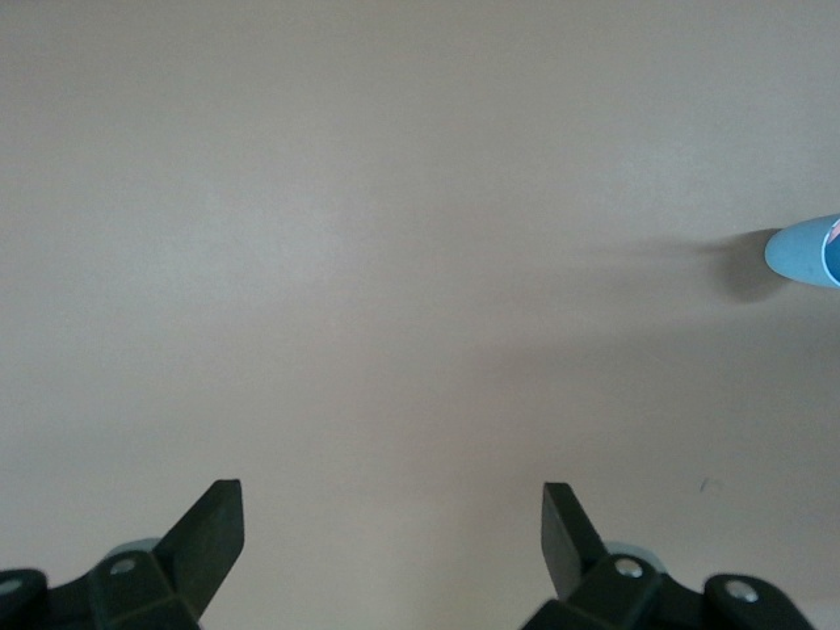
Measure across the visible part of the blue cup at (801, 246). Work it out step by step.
Real span ≈ 6.3 cm
Endpoints: (801, 222), (801, 281)
Apparent span = 281 − 222 = 59 px
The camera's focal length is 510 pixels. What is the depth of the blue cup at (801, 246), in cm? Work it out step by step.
Depth = focal length × real span ÷ apparent span = 510 × 6.3 ÷ 59 = 54.5 cm
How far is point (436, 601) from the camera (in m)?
0.642
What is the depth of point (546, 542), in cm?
14.3
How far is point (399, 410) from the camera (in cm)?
61.3
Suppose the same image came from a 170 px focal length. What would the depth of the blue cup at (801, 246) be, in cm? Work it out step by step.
Depth = focal length × real span ÷ apparent span = 170 × 6.3 ÷ 59 = 18.2 cm
